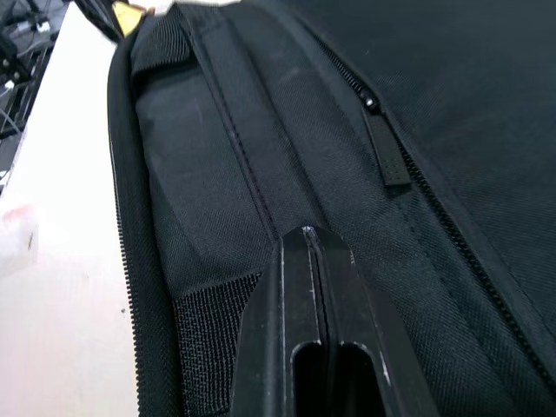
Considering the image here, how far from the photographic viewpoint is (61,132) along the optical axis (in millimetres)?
248

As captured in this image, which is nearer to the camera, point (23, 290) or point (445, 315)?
point (445, 315)

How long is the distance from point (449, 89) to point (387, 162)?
0.05 m

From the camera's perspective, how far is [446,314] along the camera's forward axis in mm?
87

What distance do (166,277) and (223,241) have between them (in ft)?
0.07

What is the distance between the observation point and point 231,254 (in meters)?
0.11

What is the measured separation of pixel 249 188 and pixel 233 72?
6.2 cm

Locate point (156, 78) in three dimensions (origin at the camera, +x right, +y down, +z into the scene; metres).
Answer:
(-0.059, -0.063, 0.169)

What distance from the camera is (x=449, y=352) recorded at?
0.269ft

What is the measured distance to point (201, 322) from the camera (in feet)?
0.32

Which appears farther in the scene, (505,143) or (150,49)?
(150,49)

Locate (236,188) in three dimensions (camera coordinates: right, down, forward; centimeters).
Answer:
(-1.4, -0.6, 11.9)

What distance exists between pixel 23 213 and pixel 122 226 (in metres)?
0.12

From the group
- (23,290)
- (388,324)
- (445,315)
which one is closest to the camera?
(388,324)

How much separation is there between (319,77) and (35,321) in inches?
6.34

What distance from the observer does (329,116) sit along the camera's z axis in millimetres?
128

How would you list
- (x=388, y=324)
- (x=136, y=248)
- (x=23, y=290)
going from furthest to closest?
(x=23, y=290), (x=136, y=248), (x=388, y=324)

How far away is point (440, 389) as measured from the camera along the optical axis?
0.08 metres

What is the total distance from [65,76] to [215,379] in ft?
1.06

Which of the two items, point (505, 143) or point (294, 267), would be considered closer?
point (294, 267)

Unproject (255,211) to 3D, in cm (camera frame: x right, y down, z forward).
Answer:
(-0.7, 0.2, 11.2)

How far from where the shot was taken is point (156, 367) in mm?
92

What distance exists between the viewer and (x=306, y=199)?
4.38 inches
